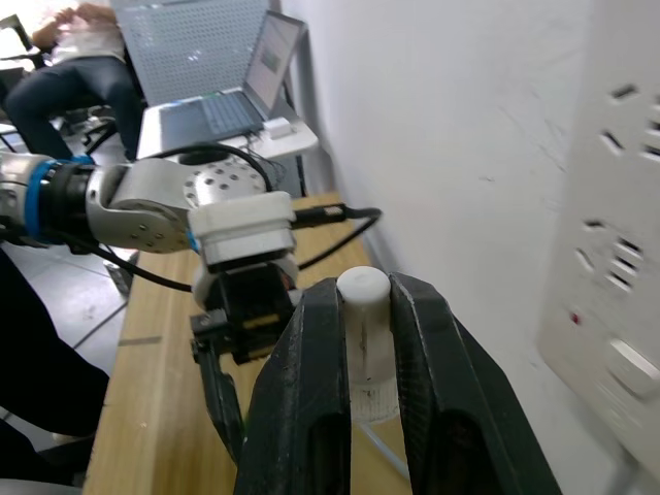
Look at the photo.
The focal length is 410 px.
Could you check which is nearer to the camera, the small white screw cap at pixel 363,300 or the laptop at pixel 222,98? The small white screw cap.
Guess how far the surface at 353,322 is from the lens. Approx. 98 mm.
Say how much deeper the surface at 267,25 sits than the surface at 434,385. Approx. 976 mm.
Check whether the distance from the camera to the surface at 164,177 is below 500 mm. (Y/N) Y.
